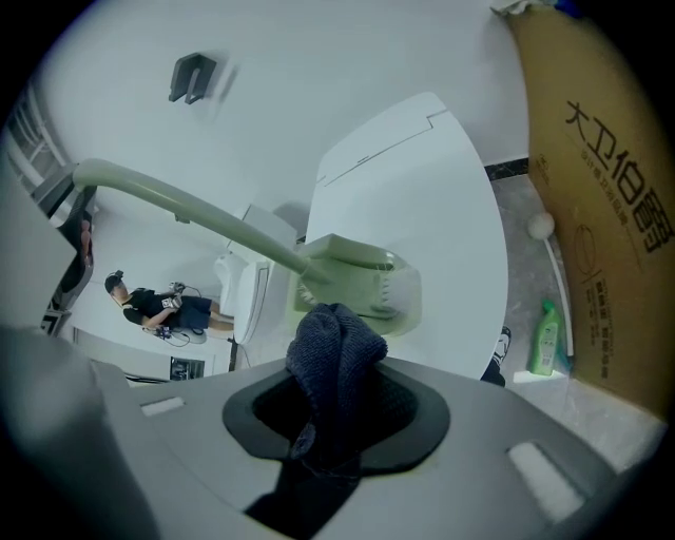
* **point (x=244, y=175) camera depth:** 28.7 inches.
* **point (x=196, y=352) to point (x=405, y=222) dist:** 117.4 inches.
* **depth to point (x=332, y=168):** 16.6 inches.
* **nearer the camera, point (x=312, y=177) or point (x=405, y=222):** Point (x=405, y=222).
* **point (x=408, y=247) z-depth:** 8.3 inches.
